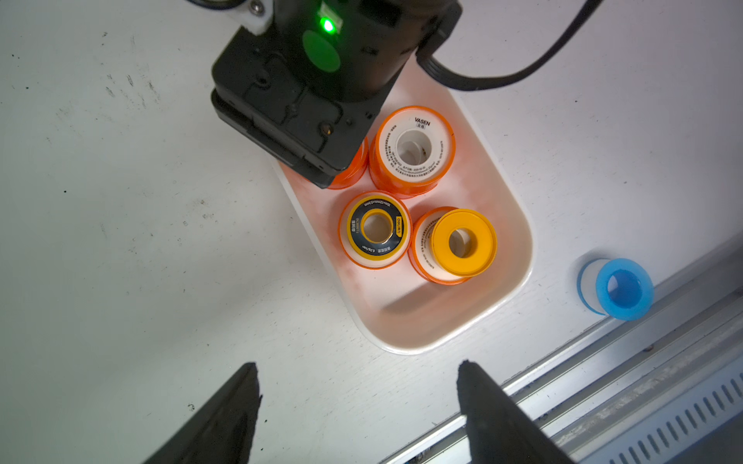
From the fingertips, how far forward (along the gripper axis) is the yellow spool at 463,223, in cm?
approx. 14.6 cm
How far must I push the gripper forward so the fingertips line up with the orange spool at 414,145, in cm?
approx. 19.0 cm
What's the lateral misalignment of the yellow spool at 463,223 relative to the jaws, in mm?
right: 84 mm
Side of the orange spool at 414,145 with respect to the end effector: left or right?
right
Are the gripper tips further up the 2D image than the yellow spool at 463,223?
no
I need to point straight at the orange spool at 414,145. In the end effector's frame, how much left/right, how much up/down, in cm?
right: 4.4 cm; up: 4.3 cm
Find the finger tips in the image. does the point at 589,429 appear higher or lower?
lower
